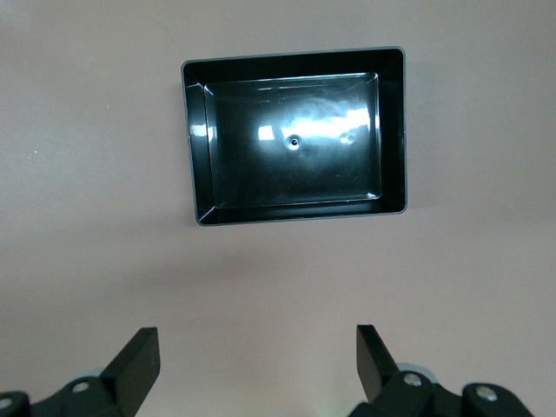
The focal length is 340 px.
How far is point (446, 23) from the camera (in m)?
0.55
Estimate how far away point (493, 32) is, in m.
0.55
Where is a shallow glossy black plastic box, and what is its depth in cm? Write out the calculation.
Pixel: (298, 134)
Endpoints: (189, 143), (404, 129)
Size in pixels = sqrt((404 - 189)^2 + (143 - 129)^2) = 215 px
Real size: about 33.5 cm
Depth = focal length * real size / size in pixels = 340 * 33.5 / 215 = 53.0 cm
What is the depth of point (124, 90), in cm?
57.3
